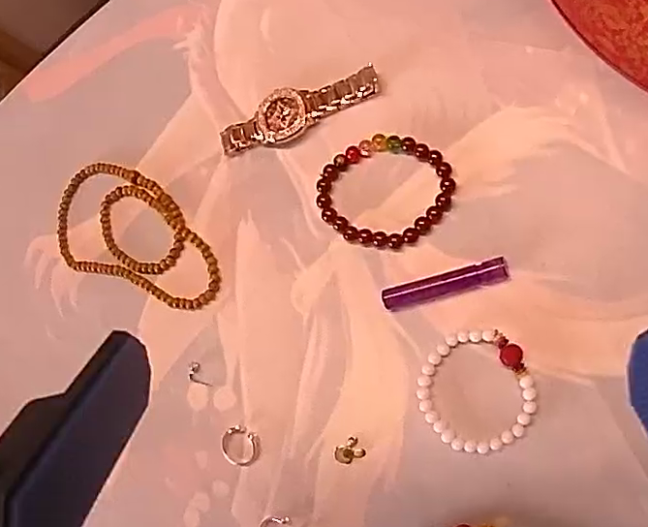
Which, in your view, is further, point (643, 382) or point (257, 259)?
point (257, 259)

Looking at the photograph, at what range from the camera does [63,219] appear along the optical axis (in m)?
0.361

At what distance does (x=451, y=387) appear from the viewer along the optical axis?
26.5 cm

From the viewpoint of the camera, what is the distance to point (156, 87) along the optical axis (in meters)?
0.350

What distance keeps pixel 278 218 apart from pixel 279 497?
0.475 ft

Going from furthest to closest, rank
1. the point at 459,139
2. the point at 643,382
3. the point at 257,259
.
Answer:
the point at 257,259
the point at 459,139
the point at 643,382

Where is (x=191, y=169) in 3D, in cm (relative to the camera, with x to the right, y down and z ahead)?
(-7.7, -5.2, 33.2)

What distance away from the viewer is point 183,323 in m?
0.320

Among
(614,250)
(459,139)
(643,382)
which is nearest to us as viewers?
(643,382)

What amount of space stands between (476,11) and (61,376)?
1.074 ft

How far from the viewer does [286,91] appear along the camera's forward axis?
30.7 centimetres

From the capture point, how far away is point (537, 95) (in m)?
0.268

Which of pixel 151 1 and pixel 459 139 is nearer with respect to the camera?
pixel 459 139

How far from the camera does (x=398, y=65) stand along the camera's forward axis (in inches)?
11.65

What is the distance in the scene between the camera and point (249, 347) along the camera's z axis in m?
0.304

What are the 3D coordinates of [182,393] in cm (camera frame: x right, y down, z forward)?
(-7.8, 7.2, 31.5)

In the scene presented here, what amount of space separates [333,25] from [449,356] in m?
0.189

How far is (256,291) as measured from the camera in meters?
0.307

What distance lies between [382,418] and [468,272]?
0.080 meters

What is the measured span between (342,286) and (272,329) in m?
0.043

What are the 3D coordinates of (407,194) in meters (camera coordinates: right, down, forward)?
(0.040, -0.033, 0.285)

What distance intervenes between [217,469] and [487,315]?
16.2 centimetres

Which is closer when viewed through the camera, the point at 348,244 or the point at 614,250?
the point at 614,250
